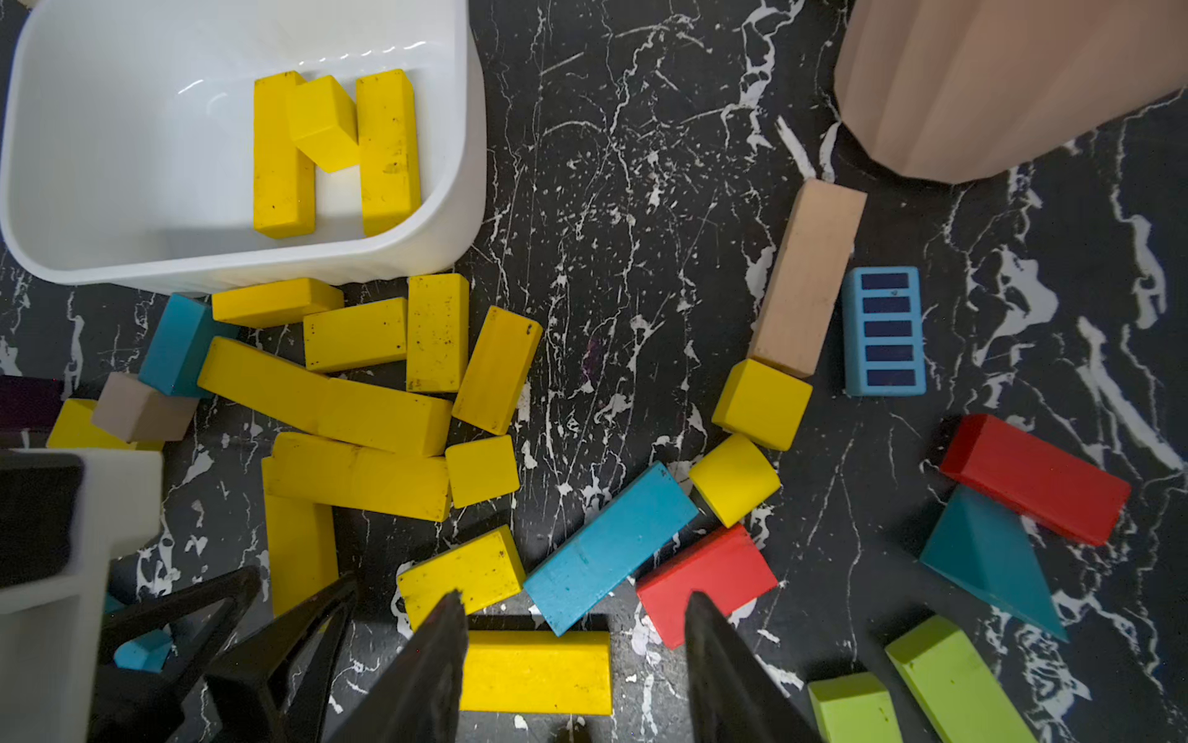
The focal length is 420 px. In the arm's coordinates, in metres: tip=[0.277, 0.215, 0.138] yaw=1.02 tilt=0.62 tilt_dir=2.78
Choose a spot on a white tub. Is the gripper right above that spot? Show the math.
White tub: pixel (125, 158)
Where the gripper would land: (608, 522)
Error right in the image ≈ -0.273 m
Error up in the image ≈ 0.184 m
Image right, in the arm's axes = (cos(yaw), sin(yaw)) = (cos(1.02), sin(1.02)) = (0.523, 0.852)
Image up, in the arm's axes = (-sin(yaw), cos(yaw)) = (-0.852, 0.523)
Move = error right · image right + error up · image up = -0.273 · (0.523, 0.852) + 0.184 · (-0.852, 0.523) = (-0.300, -0.136) m
New position = tip + move = (0.277, 0.215) + (-0.300, -0.136) = (-0.023, 0.079) m
Distance to move = √((-0.300)² + (-0.136)²) = 0.329 m
Lined up (within 0.02 m)? 0.329 ≥ 0.02, so no
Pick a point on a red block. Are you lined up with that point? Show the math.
Red block: pixel (1045, 483)
Where the gripper would land: (608, 522)
Error right in the image ≈ 0.193 m
Error up in the image ≈ 0.021 m
Image right, in the arm's axes = (cos(yaw), sin(yaw)) = (cos(1.02), sin(1.02)) = (0.523, 0.852)
Image up, in the arm's axes = (-sin(yaw), cos(yaw)) = (-0.852, 0.523)
Move = error right · image right + error up · image up = 0.193 · (0.523, 0.852) + 0.021 · (-0.852, 0.523) = (0.083, 0.175) m
New position = tip + move = (0.277, 0.215) + (0.083, 0.175) = (0.360, 0.390) m
Distance to move = √(0.083² + 0.175²) = 0.194 m
Lined up (within 0.02 m)? 0.194 ≥ 0.02, so no
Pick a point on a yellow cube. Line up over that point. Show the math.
Yellow cube: pixel (736, 478)
Where the gripper would land: (608, 522)
Error right in the image ≈ 0.059 m
Error up in the image ≈ 0.022 m
Image right, in the arm's axes = (cos(yaw), sin(yaw)) = (cos(1.02), sin(1.02)) = (0.523, 0.852)
Image up, in the arm's axes = (-sin(yaw), cos(yaw)) = (-0.852, 0.523)
Move = error right · image right + error up · image up = 0.059 · (0.523, 0.852) + 0.022 · (-0.852, 0.523) = (0.012, 0.062) m
New position = tip + move = (0.277, 0.215) + (0.012, 0.062) = (0.289, 0.277) m
Distance to move = √(0.012² + 0.062²) = 0.063 m
Lined up before the move (within 0.02 m)? 0.063 ≥ 0.02, so no
